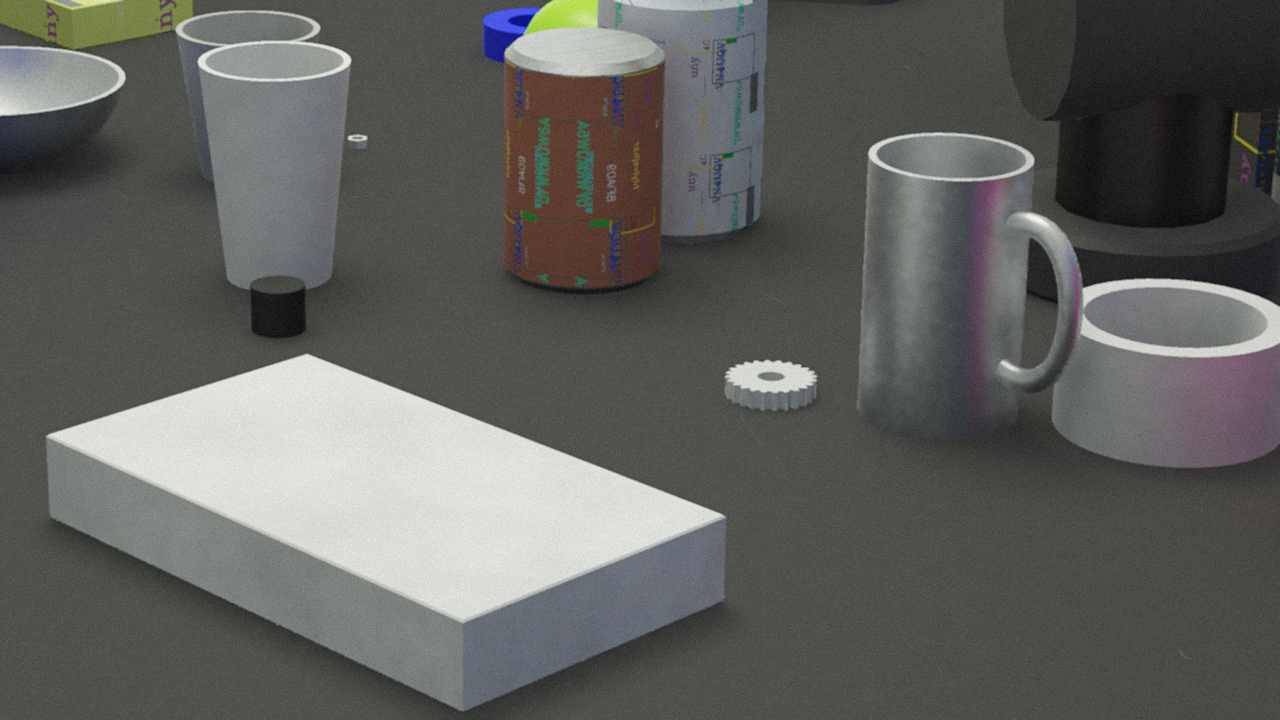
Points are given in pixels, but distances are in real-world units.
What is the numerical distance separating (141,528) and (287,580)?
3.31 inches

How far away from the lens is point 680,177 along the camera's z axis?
1.565 meters

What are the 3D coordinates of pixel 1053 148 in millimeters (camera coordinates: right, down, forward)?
(222, -114, 1746)

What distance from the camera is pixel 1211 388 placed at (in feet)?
4.302

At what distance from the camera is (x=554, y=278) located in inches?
59.24

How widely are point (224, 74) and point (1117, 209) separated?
0.414m

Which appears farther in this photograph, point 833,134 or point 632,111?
point 833,134

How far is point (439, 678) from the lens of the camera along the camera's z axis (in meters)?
1.107

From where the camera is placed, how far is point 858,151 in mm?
1735

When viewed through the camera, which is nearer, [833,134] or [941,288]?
[941,288]

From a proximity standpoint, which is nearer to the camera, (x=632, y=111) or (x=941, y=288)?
(x=941, y=288)

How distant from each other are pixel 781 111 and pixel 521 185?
0.337m

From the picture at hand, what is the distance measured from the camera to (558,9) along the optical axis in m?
1.741

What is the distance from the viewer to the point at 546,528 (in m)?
1.165

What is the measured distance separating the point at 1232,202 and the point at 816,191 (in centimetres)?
22.7

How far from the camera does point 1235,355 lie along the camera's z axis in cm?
130.9

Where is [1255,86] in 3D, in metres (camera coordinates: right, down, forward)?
(0.281, -0.125, 1.488)
